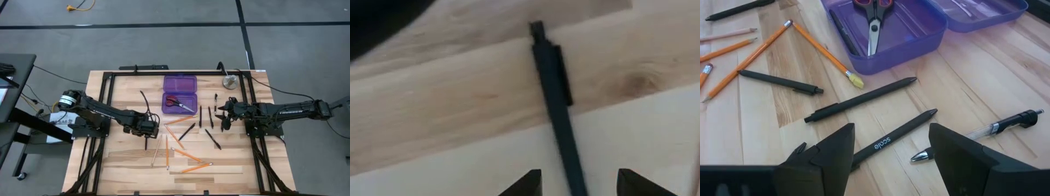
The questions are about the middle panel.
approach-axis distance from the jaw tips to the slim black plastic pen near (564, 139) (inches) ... 1.7
